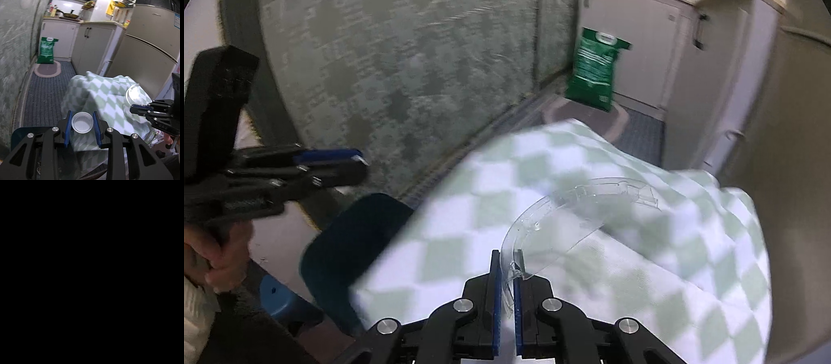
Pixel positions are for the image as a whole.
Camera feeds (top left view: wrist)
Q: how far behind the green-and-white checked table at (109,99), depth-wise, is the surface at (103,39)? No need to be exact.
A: ~15 inches.
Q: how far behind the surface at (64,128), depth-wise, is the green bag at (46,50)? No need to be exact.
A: ~38 inches.
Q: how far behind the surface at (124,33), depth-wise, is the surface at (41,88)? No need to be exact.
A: ~10 inches.
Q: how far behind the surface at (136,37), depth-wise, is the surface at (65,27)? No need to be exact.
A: ~24 inches.
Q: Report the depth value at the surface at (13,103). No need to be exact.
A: ~14 inches.
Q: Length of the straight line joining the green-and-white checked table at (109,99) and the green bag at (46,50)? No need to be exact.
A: ~49 inches.
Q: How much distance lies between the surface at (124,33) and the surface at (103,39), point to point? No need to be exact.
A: ~7 inches.
